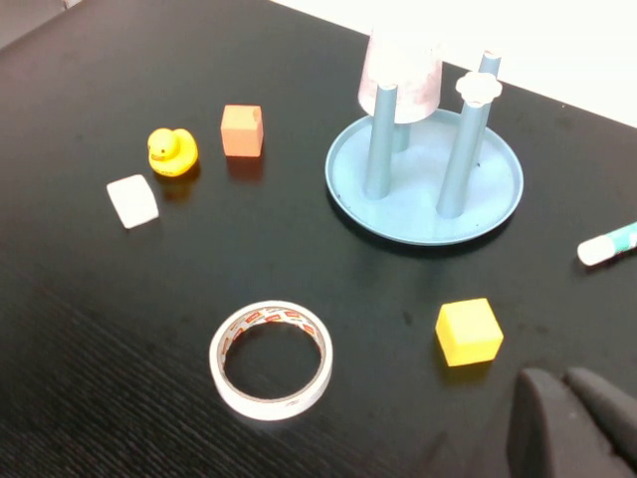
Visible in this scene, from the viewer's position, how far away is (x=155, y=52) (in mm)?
756

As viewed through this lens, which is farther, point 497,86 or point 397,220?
point 397,220

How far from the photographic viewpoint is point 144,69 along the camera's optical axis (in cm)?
73.3

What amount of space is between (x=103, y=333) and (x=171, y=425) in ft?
0.339

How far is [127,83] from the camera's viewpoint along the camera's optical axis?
714 millimetres

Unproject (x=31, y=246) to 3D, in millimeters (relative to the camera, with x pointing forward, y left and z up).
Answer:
(547, 252, -1)

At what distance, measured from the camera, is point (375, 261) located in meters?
0.523

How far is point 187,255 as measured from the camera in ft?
1.761

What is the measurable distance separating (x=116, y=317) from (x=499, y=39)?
508mm

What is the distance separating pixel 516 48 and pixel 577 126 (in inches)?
4.64

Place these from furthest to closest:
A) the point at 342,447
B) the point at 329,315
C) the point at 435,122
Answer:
the point at 435,122 → the point at 329,315 → the point at 342,447

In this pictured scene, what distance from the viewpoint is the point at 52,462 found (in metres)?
0.413

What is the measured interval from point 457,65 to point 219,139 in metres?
0.306

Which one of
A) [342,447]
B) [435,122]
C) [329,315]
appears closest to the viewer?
[342,447]

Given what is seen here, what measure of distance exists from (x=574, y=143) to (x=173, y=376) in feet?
1.485

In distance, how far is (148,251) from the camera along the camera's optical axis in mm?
540

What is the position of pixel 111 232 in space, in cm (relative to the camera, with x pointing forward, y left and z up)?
(55.7, 18.3, 1.2)

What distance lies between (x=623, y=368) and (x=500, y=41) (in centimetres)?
39.8

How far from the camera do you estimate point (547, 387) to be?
0.103 metres

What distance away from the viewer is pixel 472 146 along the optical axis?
0.491 meters

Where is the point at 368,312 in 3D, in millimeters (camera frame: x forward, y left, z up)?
(488, -47, -54)

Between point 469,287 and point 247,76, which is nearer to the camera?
point 469,287

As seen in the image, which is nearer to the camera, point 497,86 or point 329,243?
point 497,86
